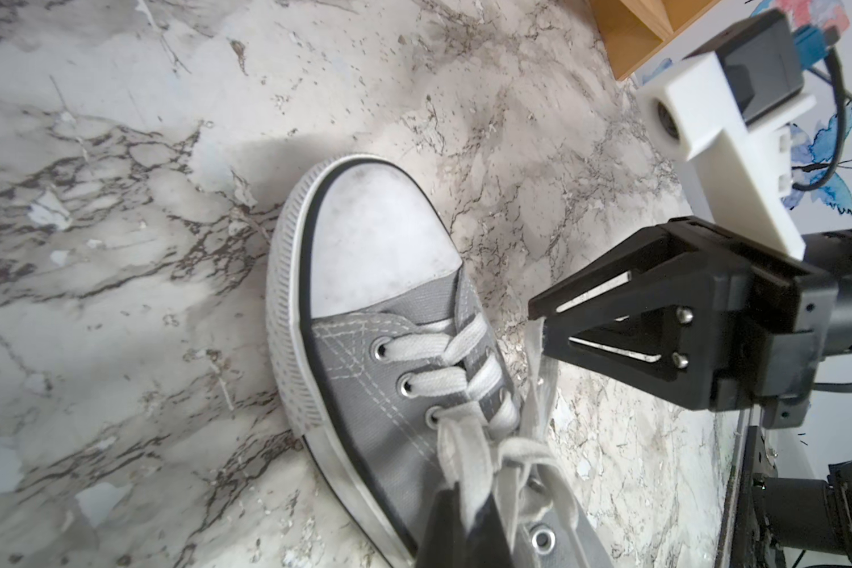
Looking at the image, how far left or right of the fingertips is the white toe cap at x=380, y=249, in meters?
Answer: left: 0.028 m
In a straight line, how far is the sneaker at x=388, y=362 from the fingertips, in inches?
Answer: 2.1 in
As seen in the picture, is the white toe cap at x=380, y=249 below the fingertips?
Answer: no
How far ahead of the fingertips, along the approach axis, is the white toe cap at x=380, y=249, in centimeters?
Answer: 6.6 cm
